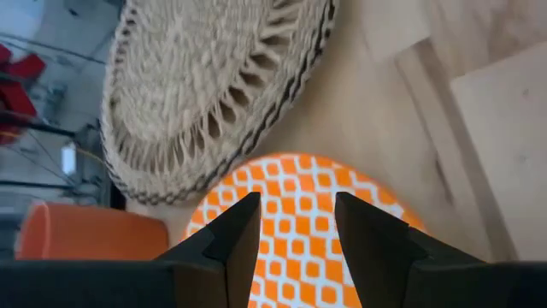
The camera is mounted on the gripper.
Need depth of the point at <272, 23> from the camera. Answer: About 0.237 meters
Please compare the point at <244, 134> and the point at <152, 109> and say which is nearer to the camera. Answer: The point at <244, 134>
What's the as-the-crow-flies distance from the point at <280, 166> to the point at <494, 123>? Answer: About 0.116 meters
